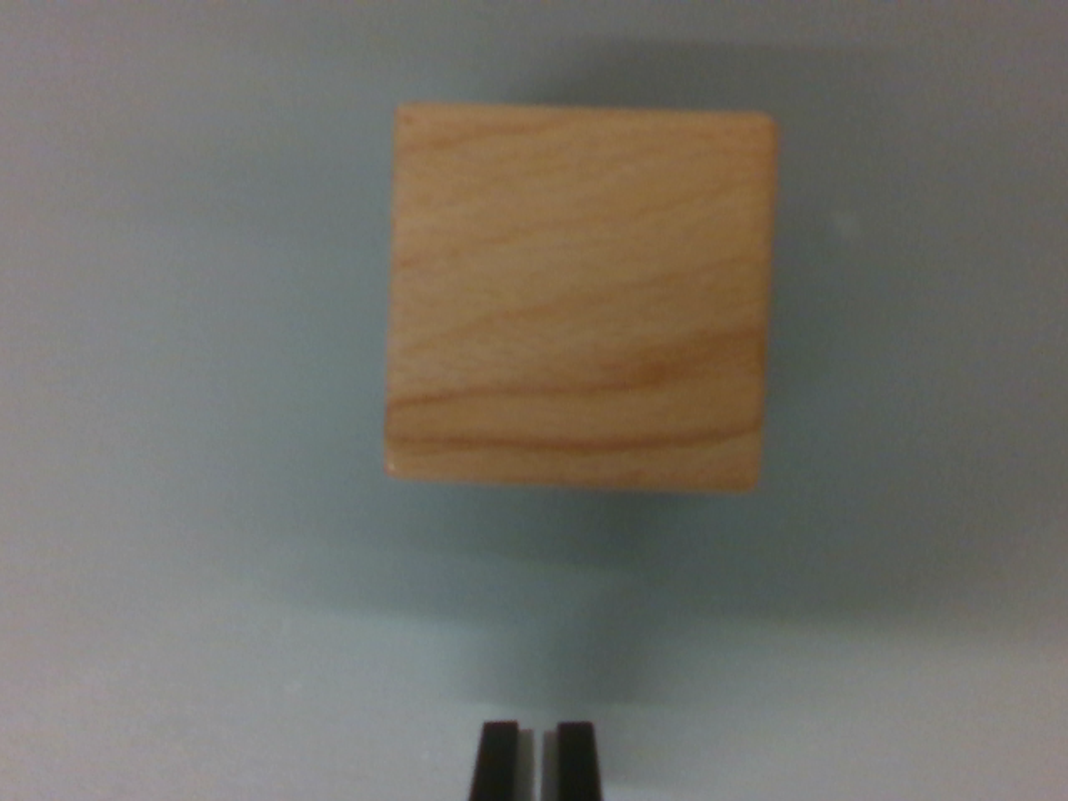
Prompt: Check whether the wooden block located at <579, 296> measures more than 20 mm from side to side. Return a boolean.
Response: True

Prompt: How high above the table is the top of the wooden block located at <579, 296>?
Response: 43 mm

